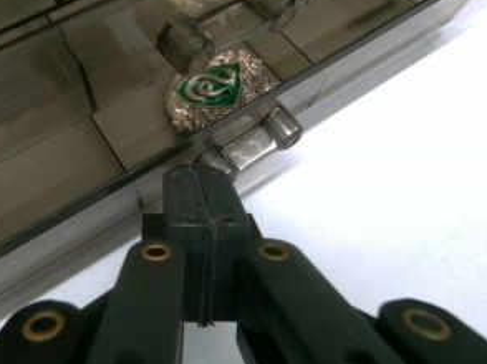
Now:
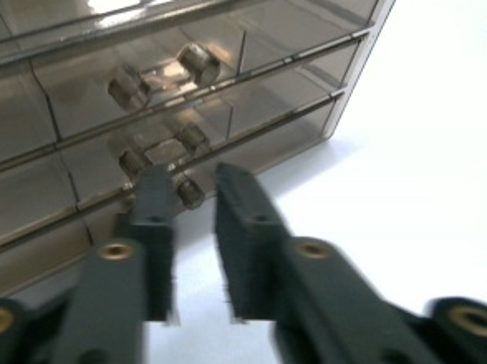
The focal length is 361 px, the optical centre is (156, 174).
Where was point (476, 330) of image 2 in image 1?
on the gripper
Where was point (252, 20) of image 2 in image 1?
out of view
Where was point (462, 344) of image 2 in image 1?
on the gripper
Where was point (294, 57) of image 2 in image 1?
out of view
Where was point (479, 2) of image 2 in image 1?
out of view
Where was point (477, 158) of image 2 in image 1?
out of view
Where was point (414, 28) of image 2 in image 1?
out of view
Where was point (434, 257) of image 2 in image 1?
out of view
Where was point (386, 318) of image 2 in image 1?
on the gripper
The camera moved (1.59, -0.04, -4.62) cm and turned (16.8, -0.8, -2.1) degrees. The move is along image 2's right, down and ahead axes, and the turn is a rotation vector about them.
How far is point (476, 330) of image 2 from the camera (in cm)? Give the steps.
In image 1: it moves with the camera, so can't triangulate
Depth by eye ≈ 5.3 cm
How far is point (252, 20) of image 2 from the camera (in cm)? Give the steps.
In image 1: out of view, so can't triangulate
Depth by eye ≈ 12.4 cm
